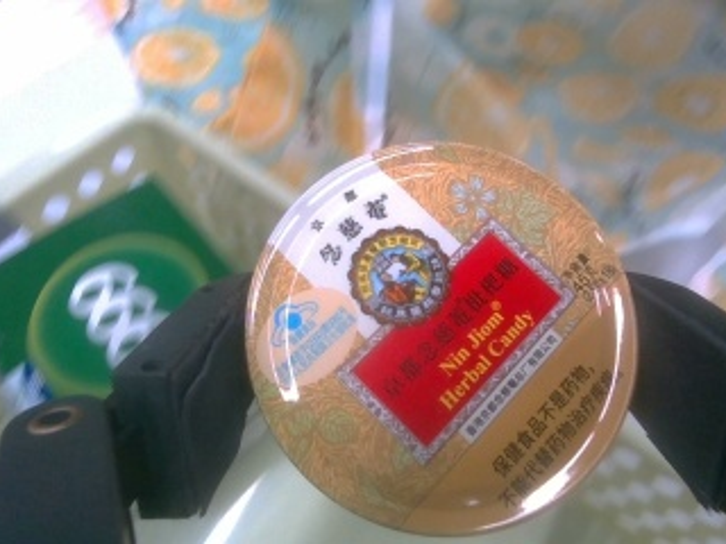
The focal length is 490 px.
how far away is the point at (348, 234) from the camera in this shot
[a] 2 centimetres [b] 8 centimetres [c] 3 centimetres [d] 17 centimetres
[b] 8 centimetres
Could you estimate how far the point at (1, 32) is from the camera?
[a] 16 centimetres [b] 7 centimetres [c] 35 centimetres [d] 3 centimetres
[c] 35 centimetres
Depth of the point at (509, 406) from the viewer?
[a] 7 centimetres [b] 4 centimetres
[a] 7 centimetres
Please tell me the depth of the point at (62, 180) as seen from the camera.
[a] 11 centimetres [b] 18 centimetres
[b] 18 centimetres
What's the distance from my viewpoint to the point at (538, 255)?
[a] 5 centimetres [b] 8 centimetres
[b] 8 centimetres
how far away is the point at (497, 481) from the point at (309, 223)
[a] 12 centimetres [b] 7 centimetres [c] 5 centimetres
[c] 5 centimetres
